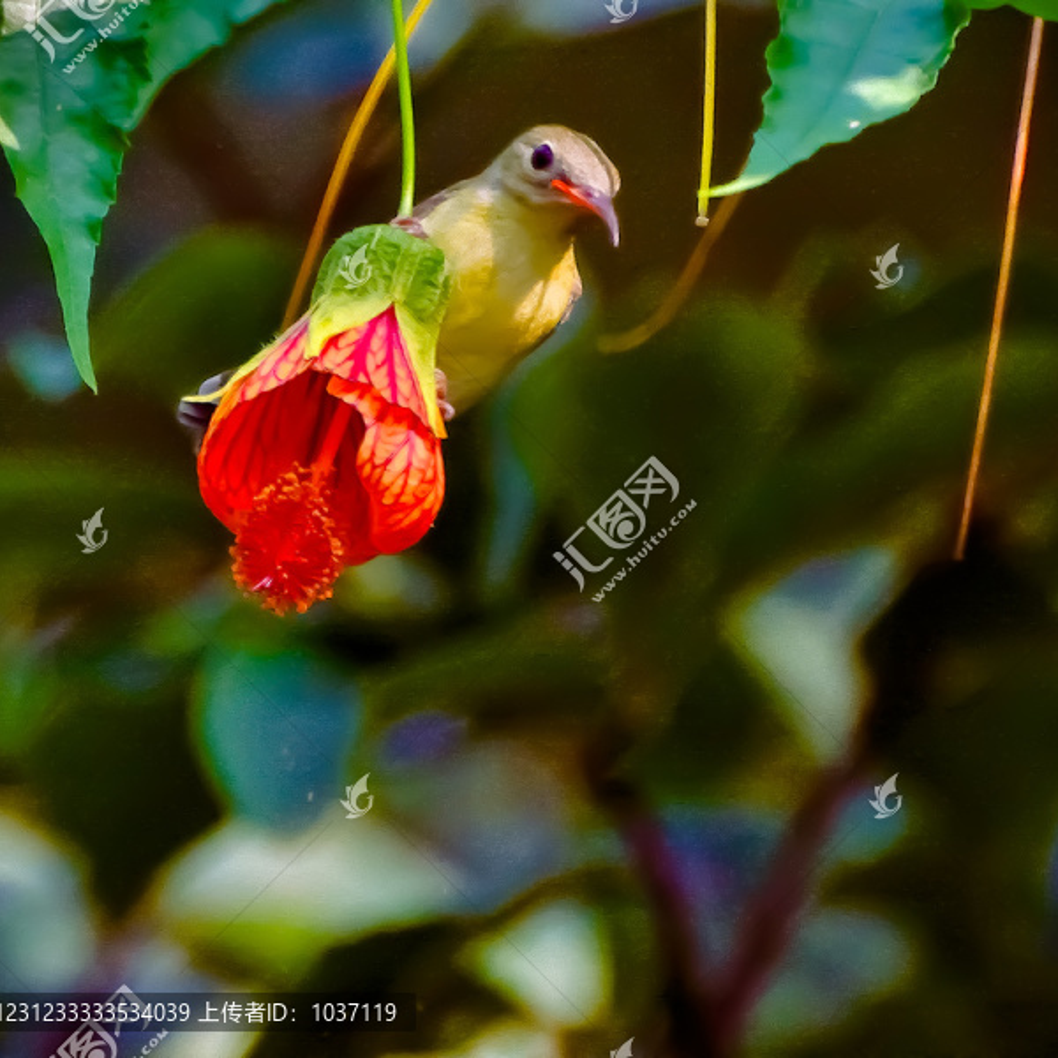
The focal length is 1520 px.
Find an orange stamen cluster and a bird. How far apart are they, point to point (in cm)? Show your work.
Orange stamen cluster: pixel (295, 533), depth ≈ 18.4 cm
Bird: pixel (503, 256), depth ≈ 20.8 cm
Offset in the image plane ≈ 4.4 cm
Depth offset = 20.8 − 18.4 = 2.4 cm
Distance = √(offset in the image plane² + depth offset²) = √(4.4² + 2.4²) = 5.0 cm
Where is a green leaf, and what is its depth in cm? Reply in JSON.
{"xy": [66, 157], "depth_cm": 17.3}
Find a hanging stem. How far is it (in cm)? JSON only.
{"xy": [1002, 283], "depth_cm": 23.5}
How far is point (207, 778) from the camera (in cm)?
23.9
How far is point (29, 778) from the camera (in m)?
0.240
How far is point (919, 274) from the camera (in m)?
0.235
